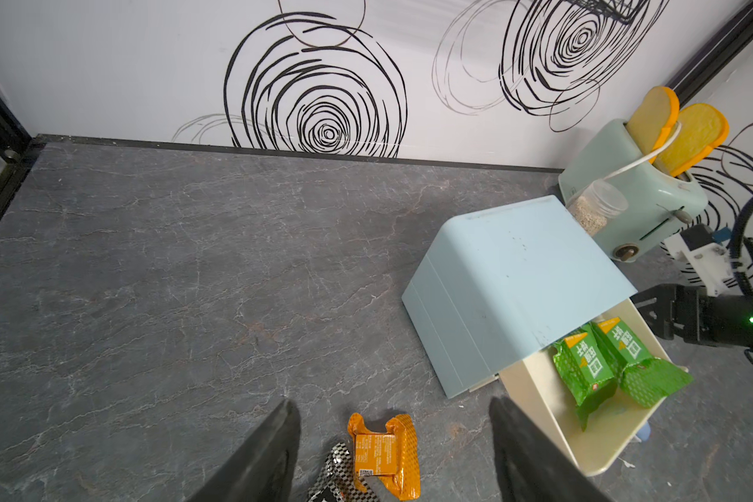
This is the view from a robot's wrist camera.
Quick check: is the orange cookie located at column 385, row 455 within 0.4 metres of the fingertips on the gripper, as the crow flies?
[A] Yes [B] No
[A] Yes
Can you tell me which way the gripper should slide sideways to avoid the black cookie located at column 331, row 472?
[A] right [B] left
[A] right
